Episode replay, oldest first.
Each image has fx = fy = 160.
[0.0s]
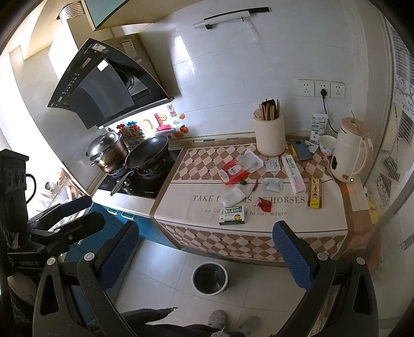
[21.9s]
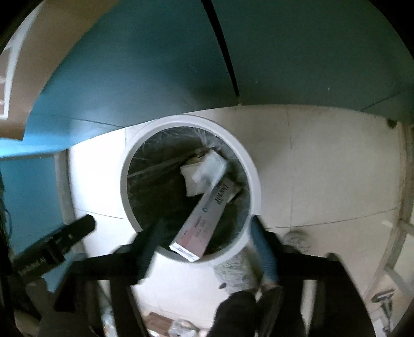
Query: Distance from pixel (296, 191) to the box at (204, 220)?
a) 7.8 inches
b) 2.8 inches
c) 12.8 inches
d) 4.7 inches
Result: c
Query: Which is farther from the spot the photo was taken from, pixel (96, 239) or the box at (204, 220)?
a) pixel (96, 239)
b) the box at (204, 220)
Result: a
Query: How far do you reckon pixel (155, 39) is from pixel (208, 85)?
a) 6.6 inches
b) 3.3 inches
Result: a
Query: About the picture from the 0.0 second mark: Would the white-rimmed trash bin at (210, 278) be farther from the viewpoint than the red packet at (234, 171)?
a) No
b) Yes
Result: b
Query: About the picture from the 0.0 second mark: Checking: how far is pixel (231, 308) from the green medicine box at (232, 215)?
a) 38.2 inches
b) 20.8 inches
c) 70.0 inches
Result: a
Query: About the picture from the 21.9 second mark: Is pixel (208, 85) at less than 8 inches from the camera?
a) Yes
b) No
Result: b
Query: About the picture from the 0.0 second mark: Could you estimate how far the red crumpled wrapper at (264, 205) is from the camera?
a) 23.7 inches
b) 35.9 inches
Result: a
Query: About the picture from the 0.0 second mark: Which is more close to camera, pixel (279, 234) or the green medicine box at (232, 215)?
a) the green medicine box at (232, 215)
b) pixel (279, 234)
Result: b
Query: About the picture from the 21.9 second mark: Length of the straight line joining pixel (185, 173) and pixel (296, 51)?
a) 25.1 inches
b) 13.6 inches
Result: b
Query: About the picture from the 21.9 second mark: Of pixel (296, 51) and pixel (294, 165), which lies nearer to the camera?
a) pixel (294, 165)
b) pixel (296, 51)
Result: b
